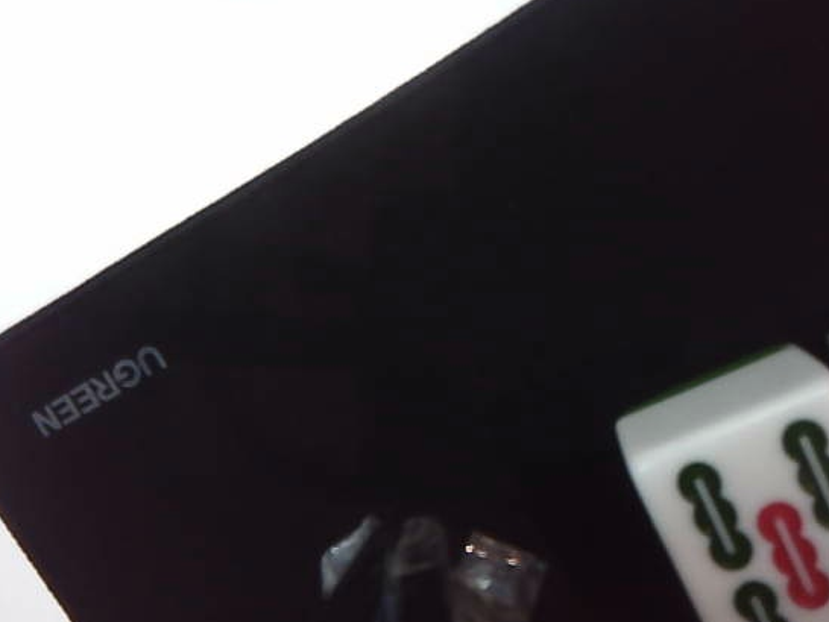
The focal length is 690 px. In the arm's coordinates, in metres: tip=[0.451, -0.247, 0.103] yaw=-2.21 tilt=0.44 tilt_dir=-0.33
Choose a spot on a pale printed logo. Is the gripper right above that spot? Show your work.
Pale printed logo: at (96, 389)
Where the gripper would land: (453, 436)
Gap right in the image ≈ -0.082 m
Gap up in the image ≈ 0.006 m
Image right, in the arm's axes = (cos(yaw), sin(yaw)) = (cos(-2.21), sin(-2.21)) = (-0.597, -0.803)
Image up, in the arm's axes = (-sin(yaw), cos(yaw)) = (0.803, -0.597)
Move = gap right * image right + gap up * image up = -0.082 * (-0.597, -0.803) + 0.006 * (0.803, -0.597) = (0.054, 0.062) m
Target = tip + move = (0.451, -0.247) + (0.054, 0.062) = (0.505, -0.185) m
Length of the move = sqrt(0.054^2 + 0.062^2) = 0.082 m
Lined up (within 0.02 m)? 0.082 >= 0.02, so no
